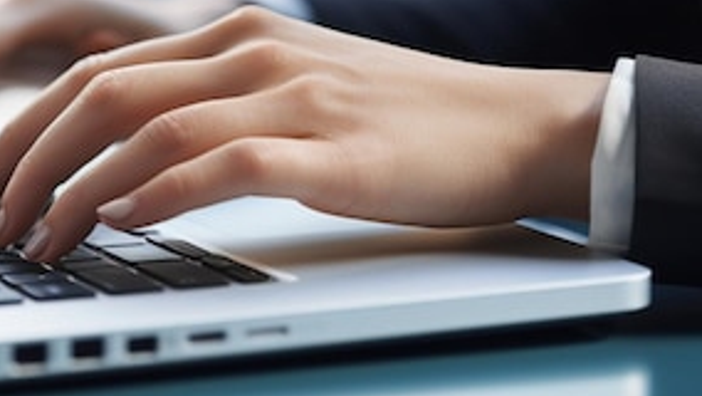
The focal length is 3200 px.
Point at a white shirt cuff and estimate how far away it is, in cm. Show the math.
Pixel: (614, 164)
Edges: (609, 251), (624, 60)
Span in pixels = √((624 − 609)² + (251 − 60)²) = 192 px
Physical span ≈ 5.7 cm
Depth = focal length × physical span ÷ span in pixels = 3200 × 5.7 ÷ 192 = 95.0 cm
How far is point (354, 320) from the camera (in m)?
0.875
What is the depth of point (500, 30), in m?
1.416
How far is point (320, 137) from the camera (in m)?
0.937
